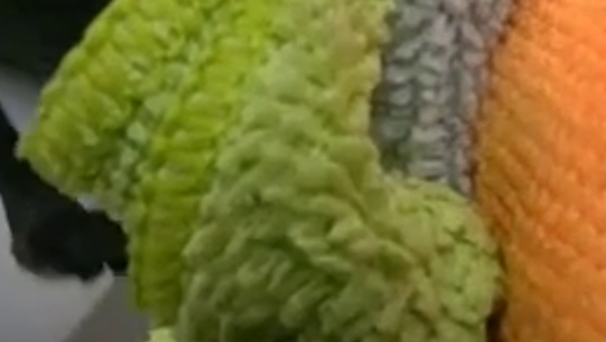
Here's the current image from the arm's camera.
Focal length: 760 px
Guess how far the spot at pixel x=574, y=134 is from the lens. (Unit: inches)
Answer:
2.6 inches.
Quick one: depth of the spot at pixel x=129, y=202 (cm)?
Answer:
6.9 centimeters.
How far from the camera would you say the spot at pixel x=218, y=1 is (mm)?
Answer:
67 millimeters.
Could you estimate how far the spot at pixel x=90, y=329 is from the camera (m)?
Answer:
3.603 meters.
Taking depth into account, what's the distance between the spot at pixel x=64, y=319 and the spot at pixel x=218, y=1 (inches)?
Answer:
145.6 inches.
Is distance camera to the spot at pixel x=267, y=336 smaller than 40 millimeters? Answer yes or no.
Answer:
No.
